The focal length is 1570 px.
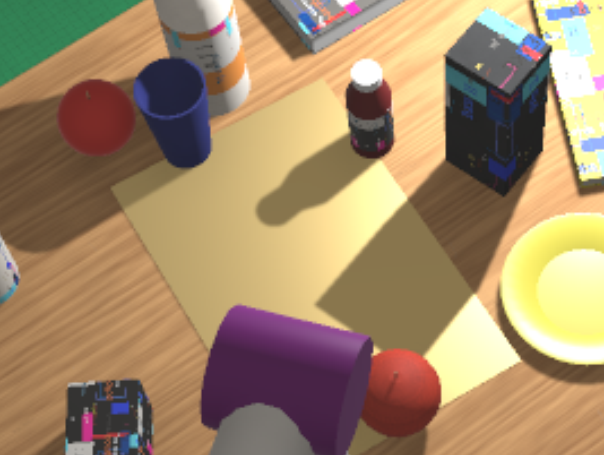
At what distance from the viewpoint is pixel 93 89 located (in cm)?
164.0

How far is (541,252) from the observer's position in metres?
1.576

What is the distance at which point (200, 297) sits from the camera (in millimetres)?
1596

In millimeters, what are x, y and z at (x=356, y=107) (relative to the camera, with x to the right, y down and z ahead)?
(55, -120, 1579)

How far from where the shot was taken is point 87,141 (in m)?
1.636

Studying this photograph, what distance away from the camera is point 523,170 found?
1.626 m

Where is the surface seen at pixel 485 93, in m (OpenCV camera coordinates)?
(0.173, -0.127, 1.483)

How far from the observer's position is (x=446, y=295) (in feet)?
5.157

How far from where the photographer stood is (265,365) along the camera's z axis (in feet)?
3.461

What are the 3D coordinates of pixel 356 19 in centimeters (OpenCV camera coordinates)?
(6.0, -22.7, 172.5)

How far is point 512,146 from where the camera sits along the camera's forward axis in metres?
1.546

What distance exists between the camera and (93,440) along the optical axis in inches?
57.11
